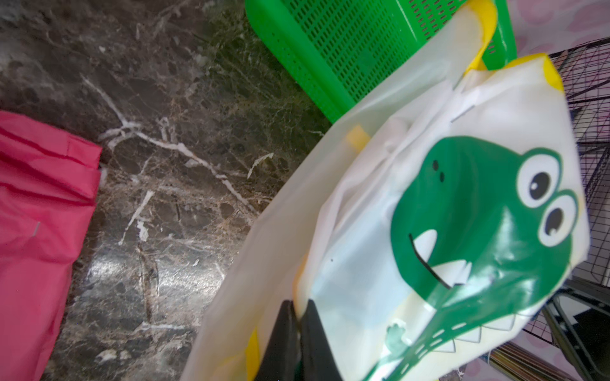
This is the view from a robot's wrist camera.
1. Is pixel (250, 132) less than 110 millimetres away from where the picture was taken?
no
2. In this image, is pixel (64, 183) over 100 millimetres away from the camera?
yes
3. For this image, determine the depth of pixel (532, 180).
approx. 111 millimetres
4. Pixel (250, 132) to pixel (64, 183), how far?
approx. 158 millimetres
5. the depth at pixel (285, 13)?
approx. 153 millimetres
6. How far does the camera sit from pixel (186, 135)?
approx. 215 millimetres
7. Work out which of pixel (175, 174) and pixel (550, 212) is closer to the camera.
pixel (550, 212)
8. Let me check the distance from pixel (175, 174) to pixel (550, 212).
approx. 279 millimetres
